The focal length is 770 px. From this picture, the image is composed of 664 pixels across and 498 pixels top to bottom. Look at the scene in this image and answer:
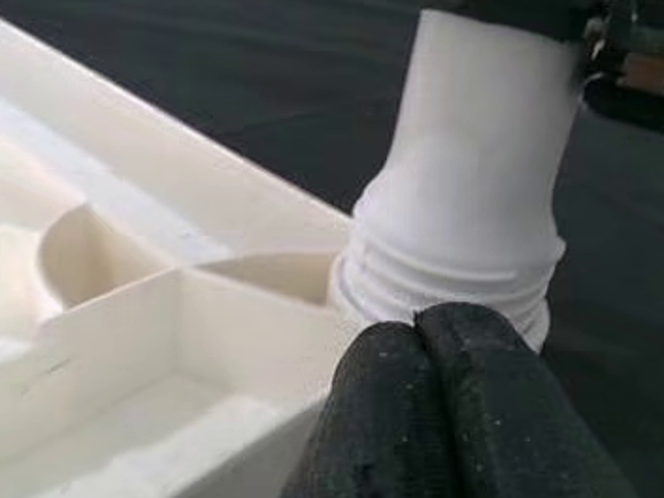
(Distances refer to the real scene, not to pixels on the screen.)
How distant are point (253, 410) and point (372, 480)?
119mm

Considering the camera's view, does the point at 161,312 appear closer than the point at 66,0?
Yes

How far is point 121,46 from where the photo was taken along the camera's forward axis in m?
0.443

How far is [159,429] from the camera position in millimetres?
172

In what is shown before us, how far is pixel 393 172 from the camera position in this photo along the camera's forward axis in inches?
6.86

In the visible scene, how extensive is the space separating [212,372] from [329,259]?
0.040 meters

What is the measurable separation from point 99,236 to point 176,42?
285mm

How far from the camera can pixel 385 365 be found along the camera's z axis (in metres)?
0.078

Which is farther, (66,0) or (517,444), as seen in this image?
(66,0)

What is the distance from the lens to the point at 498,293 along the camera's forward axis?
6.78 inches

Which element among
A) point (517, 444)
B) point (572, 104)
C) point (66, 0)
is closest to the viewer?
point (517, 444)

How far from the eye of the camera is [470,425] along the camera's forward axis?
68 mm

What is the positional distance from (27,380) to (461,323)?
116 mm

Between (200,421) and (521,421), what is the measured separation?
0.386 ft

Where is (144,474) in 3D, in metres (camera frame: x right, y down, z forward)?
(-0.038, 0.046, 0.158)

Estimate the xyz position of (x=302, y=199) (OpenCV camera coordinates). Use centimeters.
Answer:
(-0.8, -1.3, 20.8)

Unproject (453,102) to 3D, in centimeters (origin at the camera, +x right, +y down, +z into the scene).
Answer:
(2.5, -2.9, 15.4)

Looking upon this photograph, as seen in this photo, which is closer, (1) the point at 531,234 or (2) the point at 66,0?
(1) the point at 531,234

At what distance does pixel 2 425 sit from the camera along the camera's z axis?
0.540ft

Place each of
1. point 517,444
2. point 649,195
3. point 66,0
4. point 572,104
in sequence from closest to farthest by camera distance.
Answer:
point 517,444
point 572,104
point 649,195
point 66,0

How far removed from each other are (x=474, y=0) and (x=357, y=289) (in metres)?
0.074

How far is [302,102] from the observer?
1.346 feet

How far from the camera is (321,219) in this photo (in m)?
0.204
